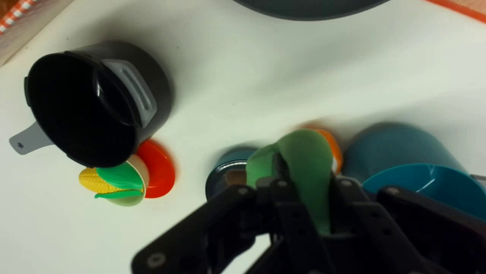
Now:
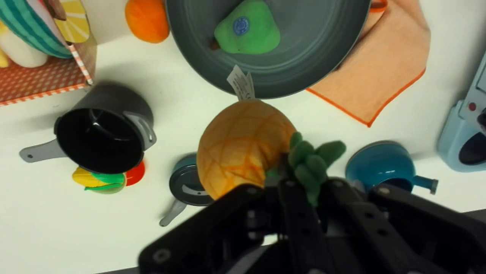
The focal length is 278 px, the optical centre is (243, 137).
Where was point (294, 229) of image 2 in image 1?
on the gripper
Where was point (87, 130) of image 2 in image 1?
[92, 112]
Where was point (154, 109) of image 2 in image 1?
[174, 76]
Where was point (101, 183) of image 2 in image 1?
[112, 187]
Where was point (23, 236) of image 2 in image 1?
[68, 258]
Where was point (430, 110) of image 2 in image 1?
out of view
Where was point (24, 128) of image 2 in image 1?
hidden
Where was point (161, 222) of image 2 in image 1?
hidden
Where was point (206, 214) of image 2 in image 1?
on the gripper
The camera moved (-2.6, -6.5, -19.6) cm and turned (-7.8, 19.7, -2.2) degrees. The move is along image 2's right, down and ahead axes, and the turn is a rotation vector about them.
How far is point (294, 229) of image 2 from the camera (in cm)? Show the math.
Match in image 1: it moves with the camera, so can't triangulate
Depth ≈ 9.1 cm
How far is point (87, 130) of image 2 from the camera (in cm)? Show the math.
Match in image 1: (92, 112)
Lens distortion: small
With the camera's turn undone = (92, 112) rotated by (7.8, -19.7, 2.2) degrees = (-73, 48)
Parallax in x = -73 - 87 = -160 px
Pixels from centre = -73 - 243 = -316 px
Depth = (focal length * move right - pixels from centre * move ahead) / parallax = (278 * (-2.6) - (-316) * (-19.6)) / (-160) = (-722.8 - 6193.6) / (-160) = -6916.4 / (-160) = 43.2 cm
